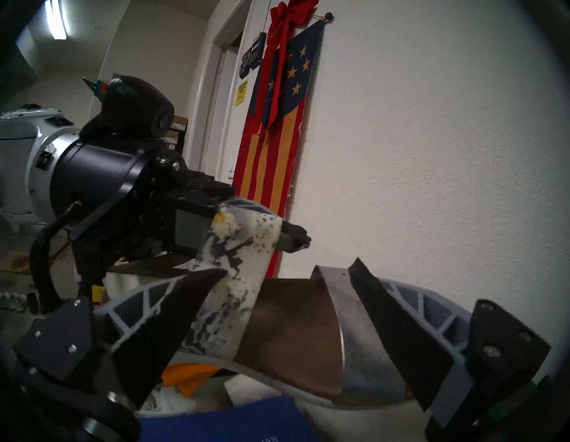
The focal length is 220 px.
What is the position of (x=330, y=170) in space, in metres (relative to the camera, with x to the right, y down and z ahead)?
(0.100, -0.094, 0.440)

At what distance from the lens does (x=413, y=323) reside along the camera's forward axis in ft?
0.213

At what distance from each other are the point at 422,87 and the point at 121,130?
38.8 cm

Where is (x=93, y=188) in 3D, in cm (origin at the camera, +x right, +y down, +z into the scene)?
(-11.6, -1.7, 11.7)

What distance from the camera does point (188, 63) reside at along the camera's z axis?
2.036m

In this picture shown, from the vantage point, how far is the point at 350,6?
1.365 feet

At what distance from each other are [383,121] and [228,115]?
82.0 centimetres

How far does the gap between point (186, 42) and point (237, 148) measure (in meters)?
2.087

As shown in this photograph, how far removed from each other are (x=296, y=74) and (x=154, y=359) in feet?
2.195

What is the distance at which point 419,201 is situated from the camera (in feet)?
0.962

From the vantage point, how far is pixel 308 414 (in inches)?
16.24

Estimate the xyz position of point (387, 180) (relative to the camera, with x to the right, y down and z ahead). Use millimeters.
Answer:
(169, -58, 336)

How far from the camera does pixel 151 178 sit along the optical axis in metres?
0.129

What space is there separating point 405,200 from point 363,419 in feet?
1.238

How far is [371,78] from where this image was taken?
0.373 m

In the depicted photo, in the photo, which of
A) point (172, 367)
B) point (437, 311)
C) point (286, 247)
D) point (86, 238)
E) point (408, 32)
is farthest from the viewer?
point (172, 367)

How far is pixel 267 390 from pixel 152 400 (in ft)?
0.772

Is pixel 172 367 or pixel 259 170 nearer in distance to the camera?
pixel 172 367

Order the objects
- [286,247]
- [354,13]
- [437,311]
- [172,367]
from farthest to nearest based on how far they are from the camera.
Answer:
[354,13] > [172,367] > [286,247] > [437,311]

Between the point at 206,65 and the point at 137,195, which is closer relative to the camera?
the point at 137,195

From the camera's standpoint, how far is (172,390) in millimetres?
367

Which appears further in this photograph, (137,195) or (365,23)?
(365,23)

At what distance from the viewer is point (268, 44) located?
0.632 meters
